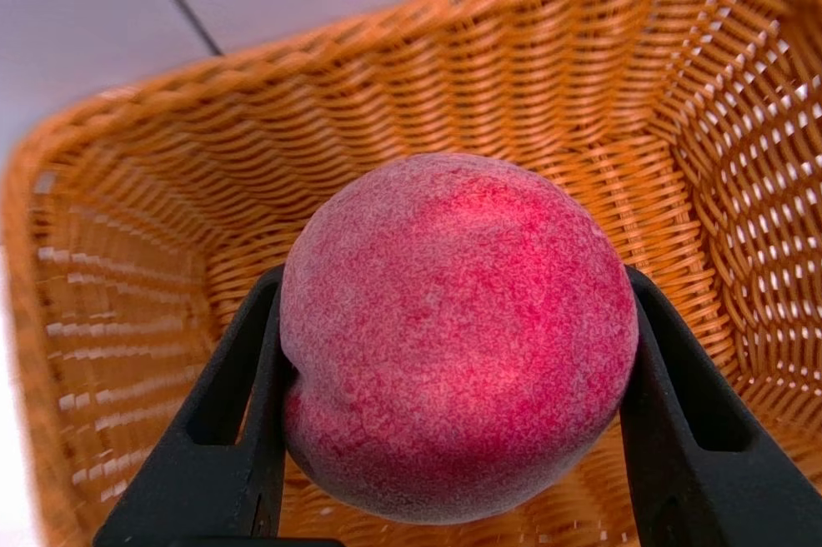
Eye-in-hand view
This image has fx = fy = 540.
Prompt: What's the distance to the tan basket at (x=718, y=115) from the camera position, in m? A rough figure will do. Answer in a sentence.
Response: The tan basket at (x=718, y=115) appears at a camera distance of 0.22 m.

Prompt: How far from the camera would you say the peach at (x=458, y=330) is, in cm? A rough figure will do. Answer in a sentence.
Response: From the lens, the peach at (x=458, y=330) is about 8 cm away.

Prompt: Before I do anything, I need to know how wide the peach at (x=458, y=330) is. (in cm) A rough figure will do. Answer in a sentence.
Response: The breadth of the peach at (x=458, y=330) is about 6 cm.

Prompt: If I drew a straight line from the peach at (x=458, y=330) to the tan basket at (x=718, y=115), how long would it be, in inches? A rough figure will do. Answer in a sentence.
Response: In the real scene, the peach at (x=458, y=330) and the tan basket at (x=718, y=115) are separated by 8 in, point to point.

